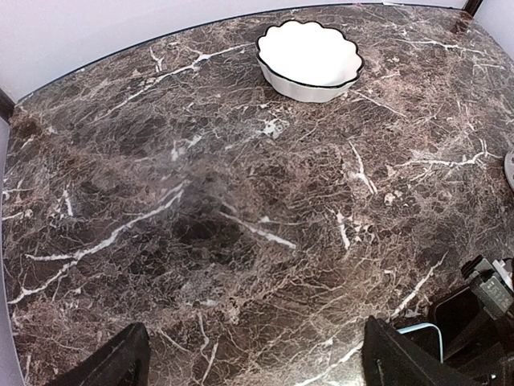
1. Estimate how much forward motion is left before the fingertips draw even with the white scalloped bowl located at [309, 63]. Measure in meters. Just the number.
0.328
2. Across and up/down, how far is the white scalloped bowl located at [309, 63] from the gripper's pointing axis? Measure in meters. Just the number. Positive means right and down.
0.078, -0.110
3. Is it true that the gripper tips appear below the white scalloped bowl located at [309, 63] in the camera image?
yes
